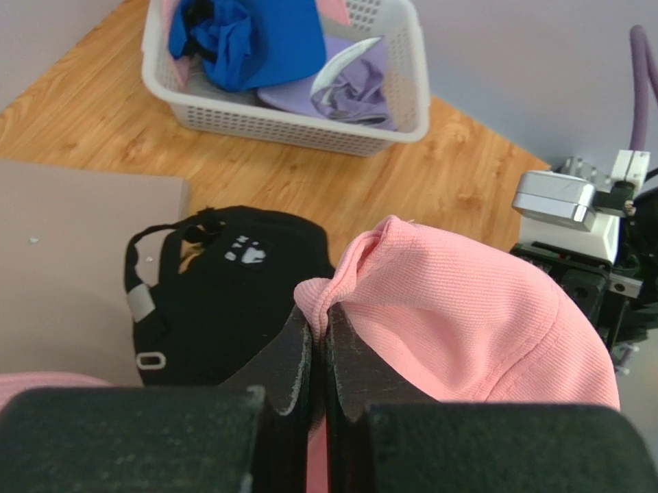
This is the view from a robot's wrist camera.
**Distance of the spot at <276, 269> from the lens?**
29.4 cm

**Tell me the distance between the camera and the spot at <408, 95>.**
60.8 cm

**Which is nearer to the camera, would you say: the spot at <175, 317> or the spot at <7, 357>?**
the spot at <175, 317>

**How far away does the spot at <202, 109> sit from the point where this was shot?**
51.6 cm

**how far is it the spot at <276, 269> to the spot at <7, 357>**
33.0 cm

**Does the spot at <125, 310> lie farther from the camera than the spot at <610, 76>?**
no

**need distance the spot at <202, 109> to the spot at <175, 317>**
31.6 cm

